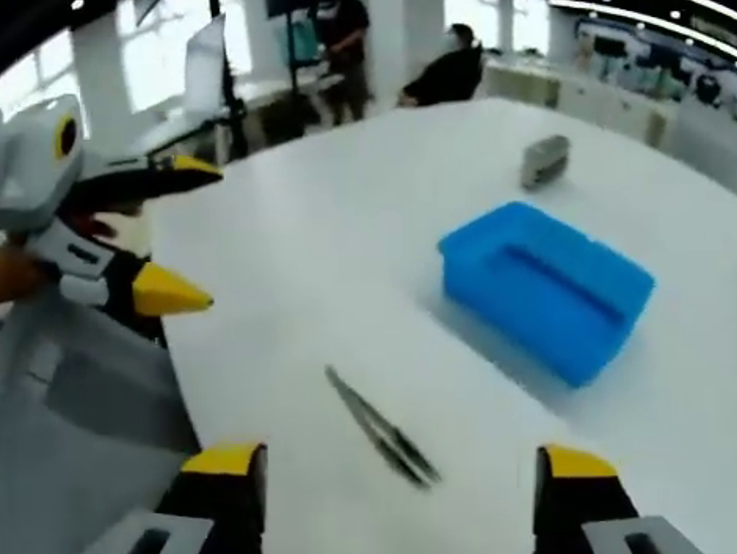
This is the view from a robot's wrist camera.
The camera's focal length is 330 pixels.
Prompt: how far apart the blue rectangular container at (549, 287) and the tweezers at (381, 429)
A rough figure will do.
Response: 8 in.

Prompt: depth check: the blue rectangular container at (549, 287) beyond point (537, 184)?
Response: No.

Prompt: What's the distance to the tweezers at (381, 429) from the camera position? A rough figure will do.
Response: 8 in.

